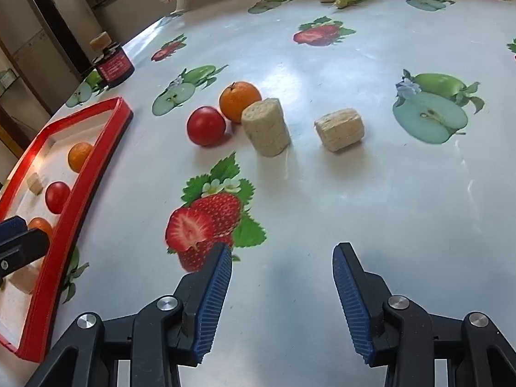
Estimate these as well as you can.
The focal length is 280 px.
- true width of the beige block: 30mm.
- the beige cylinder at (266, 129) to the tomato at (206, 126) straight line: 57mm.
